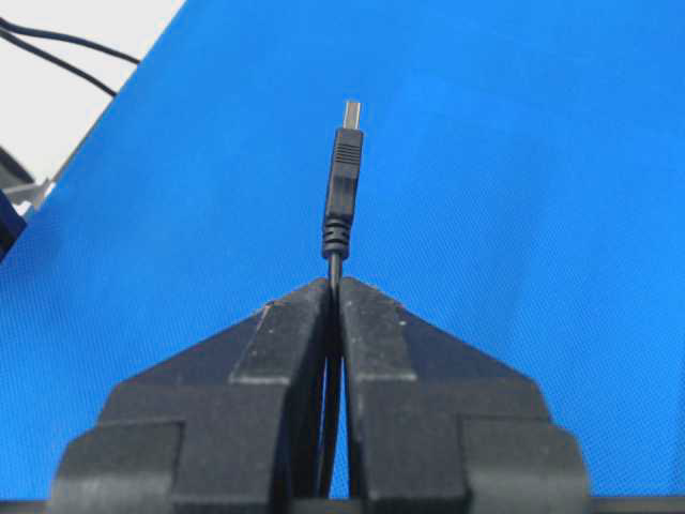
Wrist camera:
The z-distance from the camera to the spot at (x=473, y=148) is 0.27 metres.
In this image, the depth of the spot at (x=189, y=420) is roughly 0.07 metres.
Measured from the camera, the spot at (x=320, y=183) is 0.27 metres away.
Relative to the camera, the spot at (x=333, y=88) sits at a depth of 0.29 metres.
The real-world distance between the spot at (x=100, y=284) and the spot at (x=189, y=420) is approximately 0.19 metres.
Looking at the spot at (x=398, y=402) and the spot at (x=100, y=284), the camera sits closer to the spot at (x=398, y=402).
